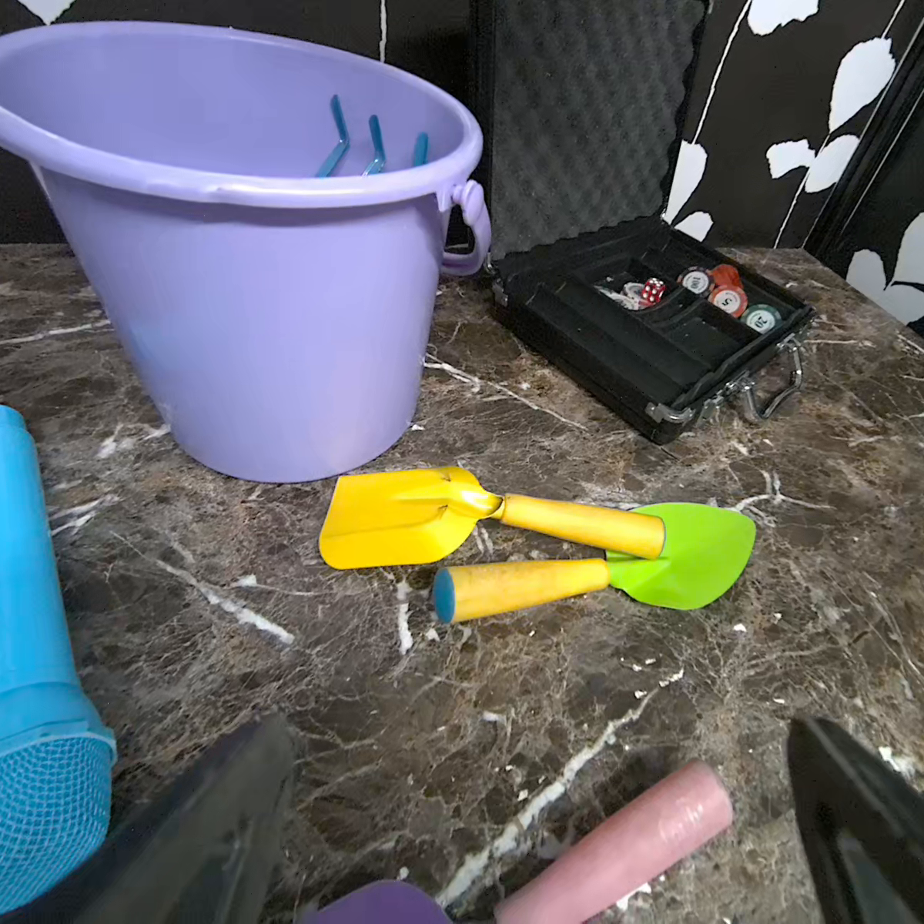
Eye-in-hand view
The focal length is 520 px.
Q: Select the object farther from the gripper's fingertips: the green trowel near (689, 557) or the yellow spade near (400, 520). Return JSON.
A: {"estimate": "green trowel"}
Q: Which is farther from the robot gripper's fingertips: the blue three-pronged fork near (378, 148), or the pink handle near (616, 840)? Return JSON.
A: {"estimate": "blue three-pronged fork"}
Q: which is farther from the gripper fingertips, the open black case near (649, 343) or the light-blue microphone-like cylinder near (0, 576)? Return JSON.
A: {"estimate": "open black case"}
